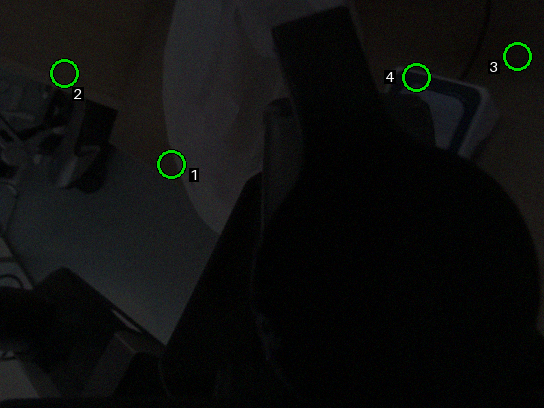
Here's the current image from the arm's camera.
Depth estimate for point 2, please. about 69.2 cm
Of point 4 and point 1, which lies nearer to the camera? point 4
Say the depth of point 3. about 32.5 cm
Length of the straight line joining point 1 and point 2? about 28.9 cm
